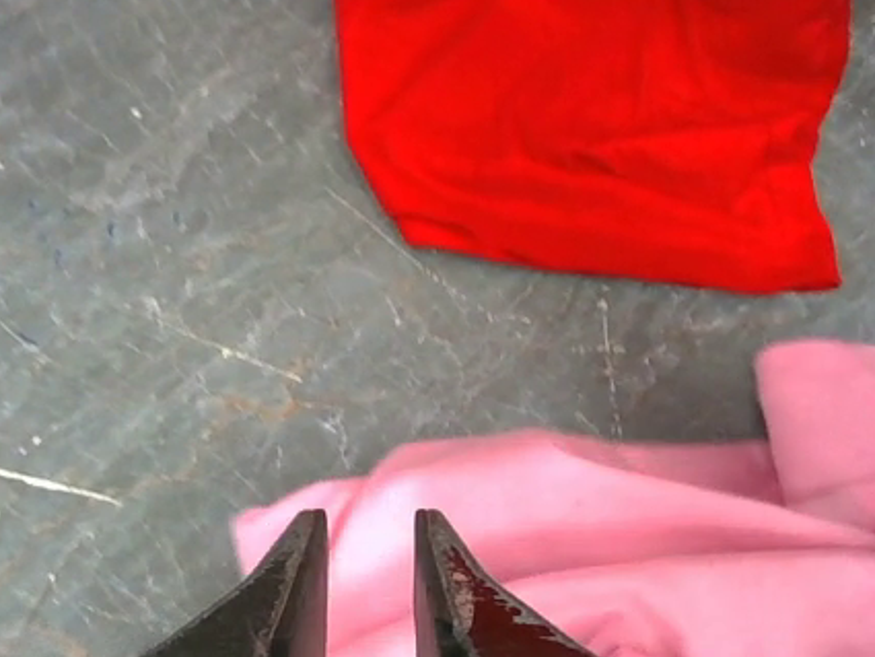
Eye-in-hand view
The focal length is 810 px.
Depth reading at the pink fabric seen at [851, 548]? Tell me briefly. Looks like 216 millimeters.
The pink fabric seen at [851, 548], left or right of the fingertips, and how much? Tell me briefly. From here, 130 millimeters right.
